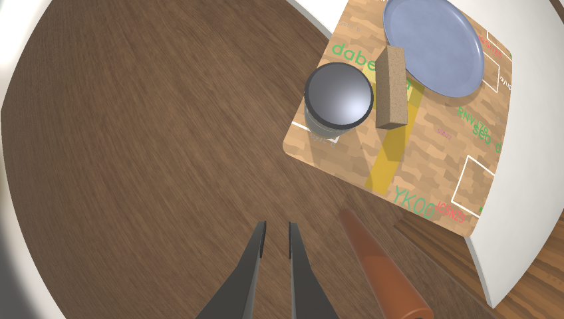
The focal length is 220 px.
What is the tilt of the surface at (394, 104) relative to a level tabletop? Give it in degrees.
1°

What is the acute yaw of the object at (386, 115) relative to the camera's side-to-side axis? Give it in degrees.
86°

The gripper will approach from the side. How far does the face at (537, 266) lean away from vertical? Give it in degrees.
0°

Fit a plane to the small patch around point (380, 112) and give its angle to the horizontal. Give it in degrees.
90°

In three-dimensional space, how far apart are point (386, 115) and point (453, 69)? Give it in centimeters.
19.4 centimetres

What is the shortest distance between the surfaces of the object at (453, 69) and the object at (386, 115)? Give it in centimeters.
1.0 centimetres

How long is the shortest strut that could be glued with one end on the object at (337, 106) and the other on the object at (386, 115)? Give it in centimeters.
4.0 centimetres

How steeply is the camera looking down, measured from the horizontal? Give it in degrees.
84°

